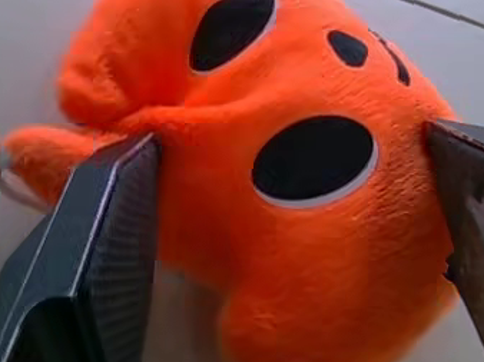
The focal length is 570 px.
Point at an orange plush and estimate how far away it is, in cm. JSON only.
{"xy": [285, 115], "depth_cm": 9.8}
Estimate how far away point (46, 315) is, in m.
0.061
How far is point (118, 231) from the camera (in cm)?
7.5
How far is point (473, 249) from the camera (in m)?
0.084
